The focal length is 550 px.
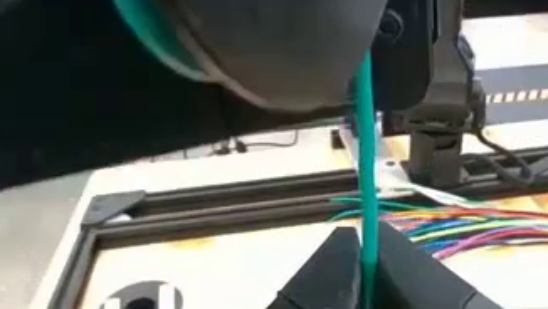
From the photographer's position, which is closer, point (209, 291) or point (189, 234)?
point (209, 291)

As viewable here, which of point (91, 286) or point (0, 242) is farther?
point (0, 242)

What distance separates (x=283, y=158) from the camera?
2.276 ft

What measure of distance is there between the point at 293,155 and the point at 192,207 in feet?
0.536

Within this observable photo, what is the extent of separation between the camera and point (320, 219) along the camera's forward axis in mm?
567

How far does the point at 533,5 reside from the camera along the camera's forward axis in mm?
845

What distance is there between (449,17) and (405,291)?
470 mm

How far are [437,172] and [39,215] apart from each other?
187.2cm

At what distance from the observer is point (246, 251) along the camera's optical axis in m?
0.536

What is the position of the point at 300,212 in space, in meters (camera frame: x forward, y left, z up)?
(0.567, -0.028, -0.060)

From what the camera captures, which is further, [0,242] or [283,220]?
[0,242]

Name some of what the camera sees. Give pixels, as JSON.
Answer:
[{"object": "thin teal cord", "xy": [365, 167]}]

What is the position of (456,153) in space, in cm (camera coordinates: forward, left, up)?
(56.3, -19.3, 0.1)

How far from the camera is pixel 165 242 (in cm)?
56.0

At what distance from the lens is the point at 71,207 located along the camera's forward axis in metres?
2.132

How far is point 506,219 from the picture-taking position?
51.4 centimetres

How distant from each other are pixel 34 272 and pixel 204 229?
4.712ft

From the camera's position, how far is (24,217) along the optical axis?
210.0 cm
